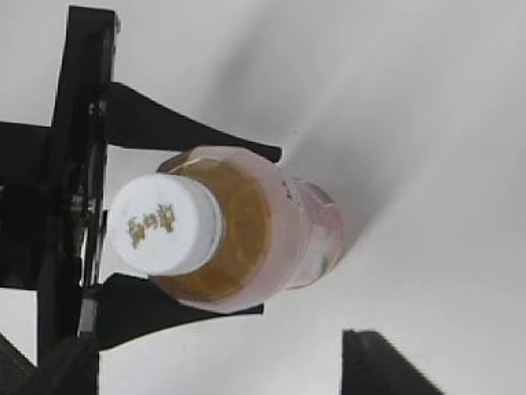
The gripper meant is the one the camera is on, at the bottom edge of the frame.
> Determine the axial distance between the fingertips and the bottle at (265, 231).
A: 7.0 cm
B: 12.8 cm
B
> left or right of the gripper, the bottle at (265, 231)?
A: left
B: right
B
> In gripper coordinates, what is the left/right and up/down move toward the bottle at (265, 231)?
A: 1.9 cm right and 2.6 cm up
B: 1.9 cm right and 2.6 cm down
B
